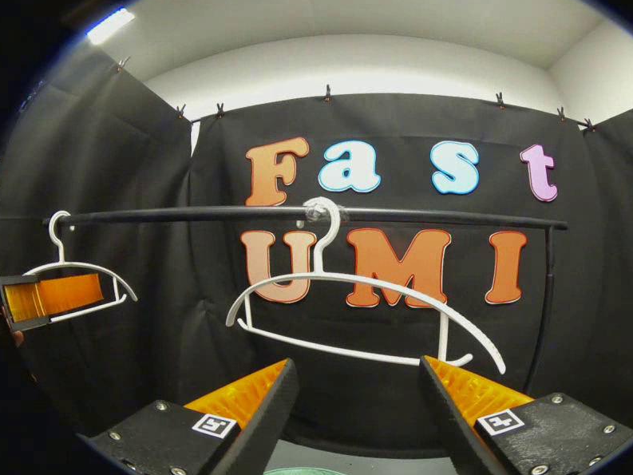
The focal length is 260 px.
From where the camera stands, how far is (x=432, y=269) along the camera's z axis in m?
0.819

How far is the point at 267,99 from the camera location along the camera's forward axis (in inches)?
46.21

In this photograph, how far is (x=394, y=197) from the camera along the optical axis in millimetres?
902

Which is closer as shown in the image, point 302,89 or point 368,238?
point 368,238

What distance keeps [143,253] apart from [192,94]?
3.888ft

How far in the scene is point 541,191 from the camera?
0.709 meters

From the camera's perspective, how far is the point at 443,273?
0.806 meters

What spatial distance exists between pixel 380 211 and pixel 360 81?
116.4 cm

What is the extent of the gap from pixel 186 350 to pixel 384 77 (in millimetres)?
1742

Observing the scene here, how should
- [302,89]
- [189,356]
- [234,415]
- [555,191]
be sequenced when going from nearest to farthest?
[234,415] < [555,191] < [189,356] < [302,89]

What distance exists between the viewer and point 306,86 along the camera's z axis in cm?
113.0

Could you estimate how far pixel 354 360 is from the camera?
0.878 metres

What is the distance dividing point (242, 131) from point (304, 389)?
1.396 meters

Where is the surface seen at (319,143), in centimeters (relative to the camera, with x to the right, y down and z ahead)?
(0.2, -45.6, 102.6)

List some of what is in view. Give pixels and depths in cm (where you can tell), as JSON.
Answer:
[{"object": "vertical post", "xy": [547, 296], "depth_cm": 29.8}, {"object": "grey floor", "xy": [401, 472]}, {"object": "rail", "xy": [417, 215], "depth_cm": 30.9}]

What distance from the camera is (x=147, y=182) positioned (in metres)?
0.945

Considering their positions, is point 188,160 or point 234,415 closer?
point 234,415

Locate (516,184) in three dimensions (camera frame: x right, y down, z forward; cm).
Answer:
(77.1, -25.3, 75.2)
